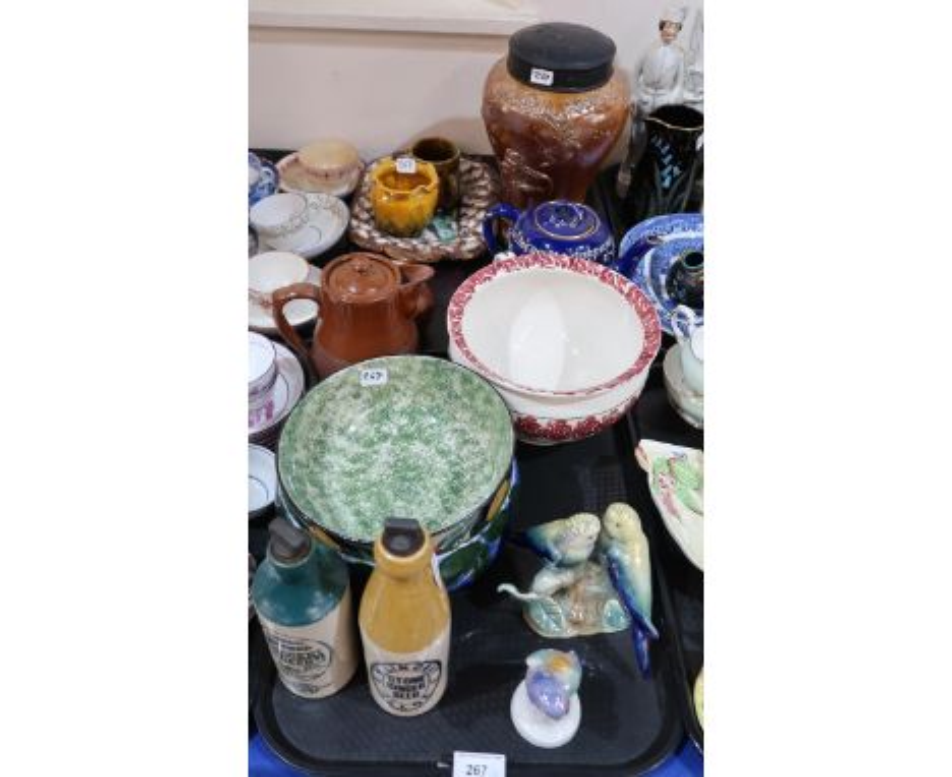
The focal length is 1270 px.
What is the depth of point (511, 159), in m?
1.72
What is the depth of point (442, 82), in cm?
187.4
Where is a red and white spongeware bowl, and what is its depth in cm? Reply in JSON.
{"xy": [556, 342], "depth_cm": 154.4}
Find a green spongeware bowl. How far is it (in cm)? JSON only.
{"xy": [395, 450], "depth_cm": 138.2}
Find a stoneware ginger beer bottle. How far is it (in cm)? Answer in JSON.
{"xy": [405, 621], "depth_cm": 109.2}
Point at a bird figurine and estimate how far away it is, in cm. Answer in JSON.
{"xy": [629, 572], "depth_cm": 125.7}
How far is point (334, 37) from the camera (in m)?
1.82
